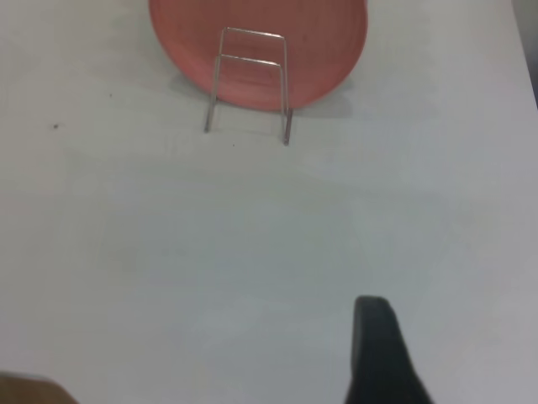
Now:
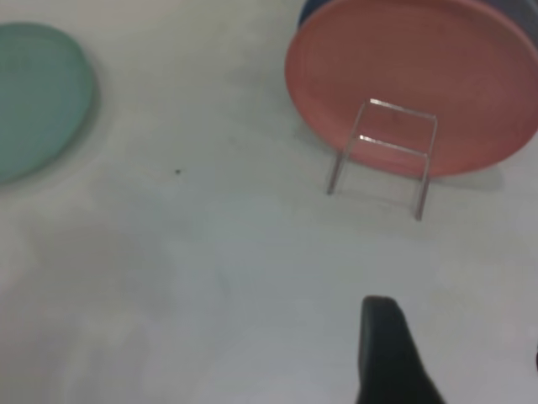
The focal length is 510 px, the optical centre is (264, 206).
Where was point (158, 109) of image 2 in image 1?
[31, 74]
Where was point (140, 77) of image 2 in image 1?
[11, 48]
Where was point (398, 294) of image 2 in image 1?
[275, 204]
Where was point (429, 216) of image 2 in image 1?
[295, 141]
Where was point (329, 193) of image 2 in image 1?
[205, 131]
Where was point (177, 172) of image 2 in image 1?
[55, 127]
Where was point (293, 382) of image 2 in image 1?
[188, 289]
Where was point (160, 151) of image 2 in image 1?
[37, 110]
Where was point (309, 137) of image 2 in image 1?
[183, 88]
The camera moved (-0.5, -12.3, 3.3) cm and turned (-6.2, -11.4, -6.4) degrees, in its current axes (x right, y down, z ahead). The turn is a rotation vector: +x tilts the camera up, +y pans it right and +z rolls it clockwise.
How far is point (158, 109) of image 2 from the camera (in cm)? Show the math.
In image 1: (31, 74)
Lens distortion: small
Corrected for the turn = (31, 74) rotated by (6.2, 11.4, 6.4) degrees = (157, 5)
Shift in y = 5 - 109 = -104 px
Pixels from centre = 5 - 206 = -201 px
Depth = (focal length · move down - pixels from centre · move ahead) / shift = (510 · (-12.3) - (-201) · 3.3) / (-104) = (-6273 - (-663.3)) / (-104) = -5609.7 / (-104) = 53.9 cm
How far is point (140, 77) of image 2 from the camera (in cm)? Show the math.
In image 1: (11, 48)
Lens distortion: small
Corrected for the turn = (11, 48) rotated by (6.2, 11.4, 6.4) degrees = (141, -22)
Shift in y = -22 - 77 = -99 px
Pixels from centre = -22 - 206 = -228 px
Depth = (focal length · move down - pixels from centre · move ahead) / shift = (510 · (-12.3) - (-228) · 3.3) / (-99) = (-6273 - (-752.4)) / (-99) = -5520.6 / (-99) = 55.8 cm
